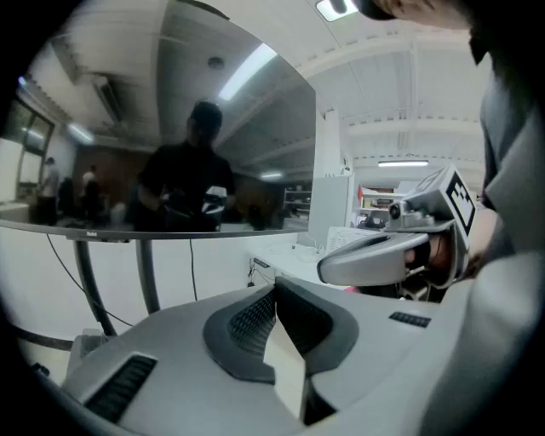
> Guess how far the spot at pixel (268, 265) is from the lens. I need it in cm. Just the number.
77.8
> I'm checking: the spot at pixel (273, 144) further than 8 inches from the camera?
Yep.
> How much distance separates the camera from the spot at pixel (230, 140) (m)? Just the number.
0.264
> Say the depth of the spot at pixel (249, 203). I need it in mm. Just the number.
316
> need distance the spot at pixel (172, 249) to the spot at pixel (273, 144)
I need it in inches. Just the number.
30.2
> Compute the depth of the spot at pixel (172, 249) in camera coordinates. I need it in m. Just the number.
0.622
